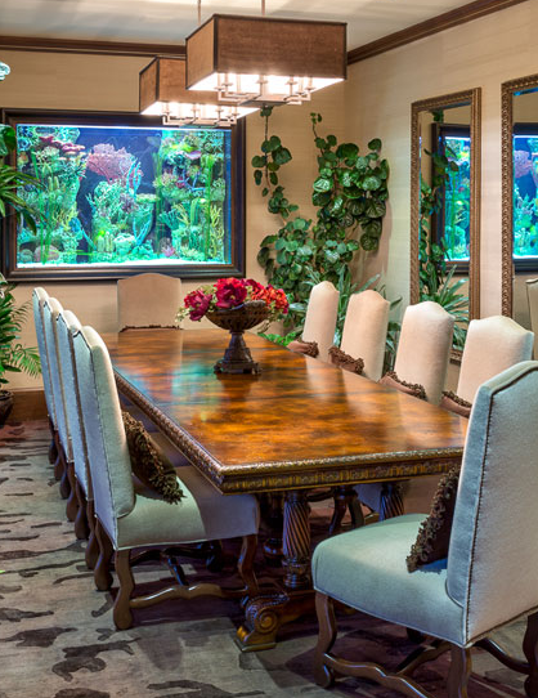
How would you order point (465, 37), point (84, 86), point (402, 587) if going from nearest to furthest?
point (402, 587) < point (465, 37) < point (84, 86)

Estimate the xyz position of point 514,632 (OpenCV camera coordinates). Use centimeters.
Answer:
(87, 101, 348)

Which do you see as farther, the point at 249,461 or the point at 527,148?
the point at 527,148

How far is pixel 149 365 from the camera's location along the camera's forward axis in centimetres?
476

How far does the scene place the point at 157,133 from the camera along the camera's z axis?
734 centimetres

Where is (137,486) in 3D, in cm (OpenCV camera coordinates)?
(-47, 49, 347)

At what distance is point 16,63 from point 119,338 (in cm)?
248

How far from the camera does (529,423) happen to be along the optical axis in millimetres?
2512

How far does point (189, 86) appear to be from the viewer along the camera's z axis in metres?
4.30

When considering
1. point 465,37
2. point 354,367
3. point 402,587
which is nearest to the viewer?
point 402,587

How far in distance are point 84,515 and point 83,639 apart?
1084 millimetres

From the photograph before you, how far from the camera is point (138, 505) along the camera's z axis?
3.37 metres

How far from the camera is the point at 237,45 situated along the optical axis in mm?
3828

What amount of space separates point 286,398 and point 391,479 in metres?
0.95

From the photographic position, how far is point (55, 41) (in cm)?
692

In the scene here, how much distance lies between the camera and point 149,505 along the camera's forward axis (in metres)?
3.38

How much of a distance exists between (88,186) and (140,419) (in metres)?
2.48

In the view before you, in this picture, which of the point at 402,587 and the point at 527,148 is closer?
the point at 402,587

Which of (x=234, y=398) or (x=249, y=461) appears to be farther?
(x=234, y=398)

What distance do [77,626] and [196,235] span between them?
4436mm

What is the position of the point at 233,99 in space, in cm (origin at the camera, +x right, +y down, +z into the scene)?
(-16, -114, 435)

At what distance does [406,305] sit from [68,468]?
2982 millimetres

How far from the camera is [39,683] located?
3.10 metres
